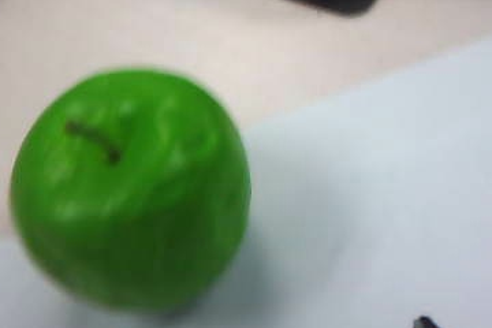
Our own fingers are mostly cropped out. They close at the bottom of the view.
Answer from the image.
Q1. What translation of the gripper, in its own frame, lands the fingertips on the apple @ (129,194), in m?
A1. It's 0.021 metres left, 0.042 metres down and 0.076 metres forward.

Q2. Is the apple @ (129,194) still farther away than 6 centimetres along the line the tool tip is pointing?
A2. Yes.

